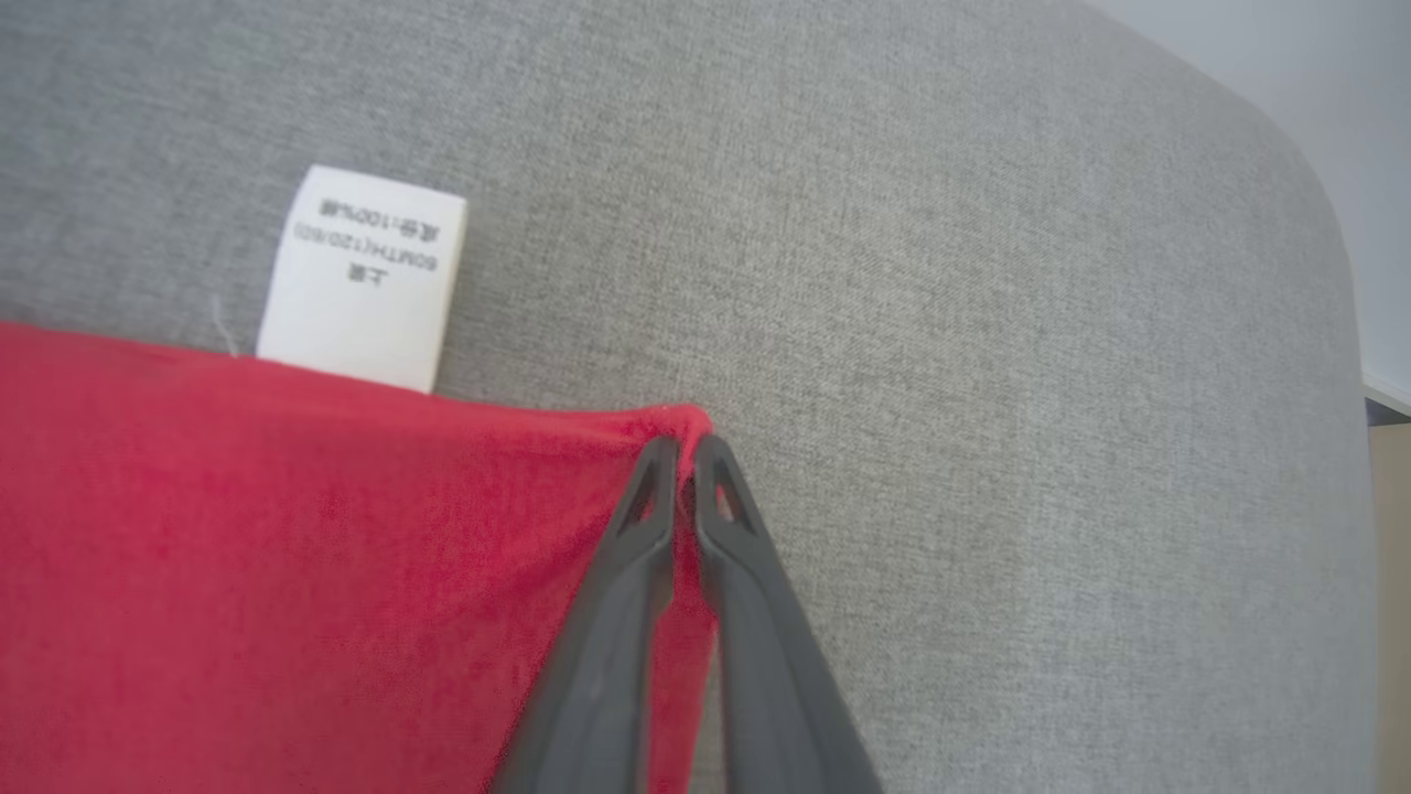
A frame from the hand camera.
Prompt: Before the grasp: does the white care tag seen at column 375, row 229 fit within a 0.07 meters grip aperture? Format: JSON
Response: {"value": true}

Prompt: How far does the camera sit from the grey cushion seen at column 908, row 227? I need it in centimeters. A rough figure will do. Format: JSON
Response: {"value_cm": 13}

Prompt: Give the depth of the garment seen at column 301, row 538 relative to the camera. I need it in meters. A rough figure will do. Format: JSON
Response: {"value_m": 0.08}

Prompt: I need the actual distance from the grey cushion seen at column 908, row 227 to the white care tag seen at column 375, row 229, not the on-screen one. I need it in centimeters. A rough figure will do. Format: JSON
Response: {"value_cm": 11}

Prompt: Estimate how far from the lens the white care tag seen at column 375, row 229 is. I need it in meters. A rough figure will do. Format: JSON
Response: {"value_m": 0.09}

